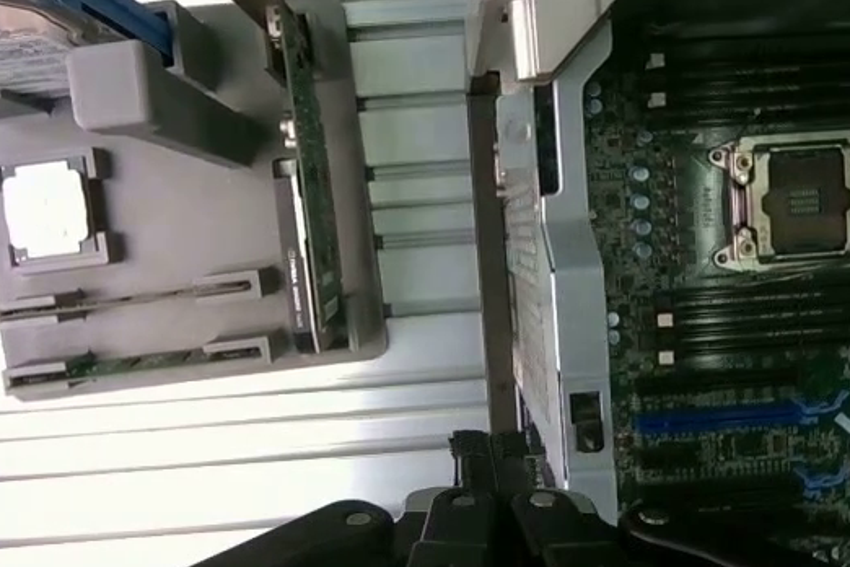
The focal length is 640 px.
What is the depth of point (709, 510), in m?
0.36
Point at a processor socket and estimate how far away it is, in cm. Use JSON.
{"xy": [803, 189], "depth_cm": 35.2}
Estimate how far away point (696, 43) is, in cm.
34.7
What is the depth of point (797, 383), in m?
0.36
